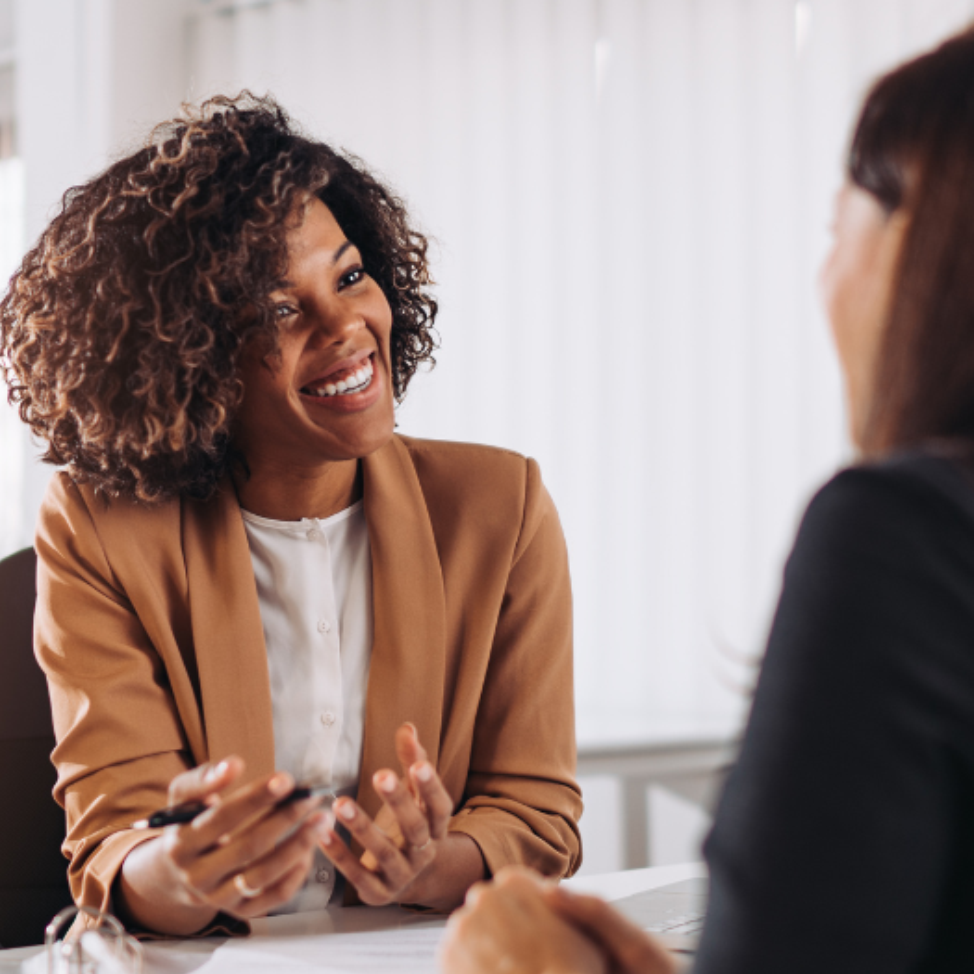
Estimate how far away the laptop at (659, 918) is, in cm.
119.2
